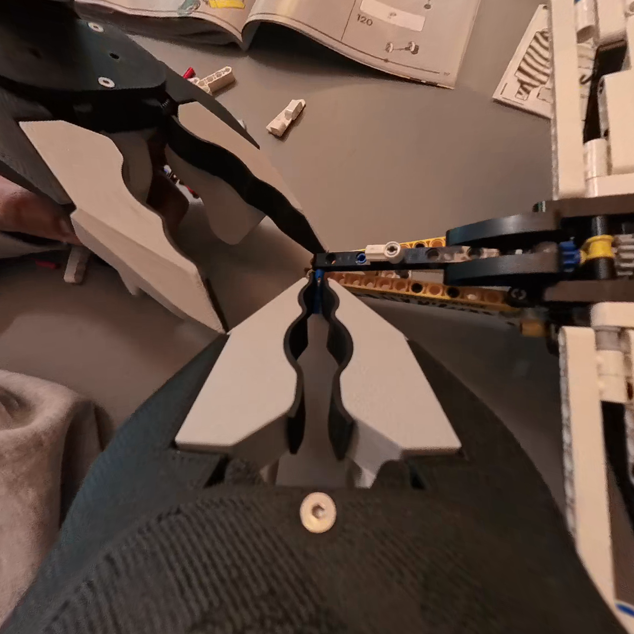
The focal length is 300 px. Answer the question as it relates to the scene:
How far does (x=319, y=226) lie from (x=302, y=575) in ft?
0.64

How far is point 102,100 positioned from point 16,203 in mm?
63

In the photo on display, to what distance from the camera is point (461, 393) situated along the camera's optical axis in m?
0.08

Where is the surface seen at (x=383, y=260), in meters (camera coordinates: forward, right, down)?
(0.130, 0.029, -0.025)

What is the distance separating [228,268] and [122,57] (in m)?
0.12

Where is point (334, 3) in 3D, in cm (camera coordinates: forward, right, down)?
(22.7, 1.4, -24.8)

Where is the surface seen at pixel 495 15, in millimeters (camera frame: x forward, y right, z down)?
(234, 146, -247)

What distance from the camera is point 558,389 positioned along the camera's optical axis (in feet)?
0.58

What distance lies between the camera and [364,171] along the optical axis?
0.712 feet

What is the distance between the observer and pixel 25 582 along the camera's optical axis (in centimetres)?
15.4

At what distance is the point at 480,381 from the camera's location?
0.594 ft

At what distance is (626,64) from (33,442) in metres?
0.33

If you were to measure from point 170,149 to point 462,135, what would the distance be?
0.20 metres

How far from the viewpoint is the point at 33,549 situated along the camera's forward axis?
0.16m

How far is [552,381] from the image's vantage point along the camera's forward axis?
17.7 cm

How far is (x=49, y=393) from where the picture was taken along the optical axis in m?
0.20

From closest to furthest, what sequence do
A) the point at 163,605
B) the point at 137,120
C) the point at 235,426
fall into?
the point at 163,605 < the point at 235,426 < the point at 137,120

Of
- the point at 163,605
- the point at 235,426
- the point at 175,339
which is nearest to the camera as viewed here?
the point at 163,605

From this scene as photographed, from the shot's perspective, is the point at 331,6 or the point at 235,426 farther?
the point at 331,6

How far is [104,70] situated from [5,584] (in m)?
0.24

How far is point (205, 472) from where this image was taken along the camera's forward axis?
0.198 ft

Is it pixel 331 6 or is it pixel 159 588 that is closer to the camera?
pixel 159 588

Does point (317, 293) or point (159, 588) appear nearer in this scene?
point (159, 588)
